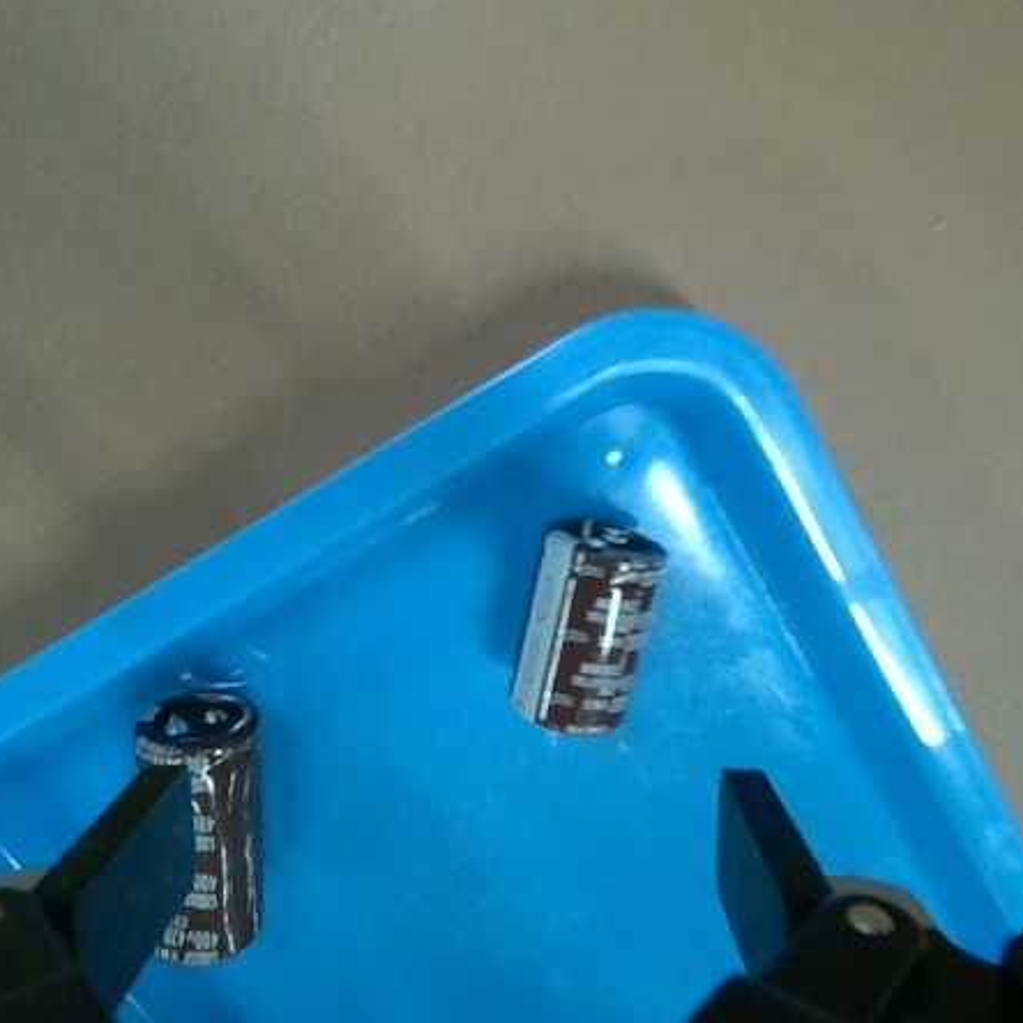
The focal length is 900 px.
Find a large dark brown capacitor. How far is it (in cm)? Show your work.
Location: (206, 733)
Edge pixels: (195, 695), (205, 964)
Apparent size = sqrt((205 - 195)^2 + (964 - 695)^2) = 269 px
Real size ≈ 6.6 cm
Distance = focal length * real size / apparent size = 900 * 6.6 / 269 = 22.1 cm
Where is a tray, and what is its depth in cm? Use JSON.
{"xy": [471, 862], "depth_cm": 24.9}
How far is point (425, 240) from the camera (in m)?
0.21
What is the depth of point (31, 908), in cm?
10.7
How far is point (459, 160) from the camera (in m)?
0.21
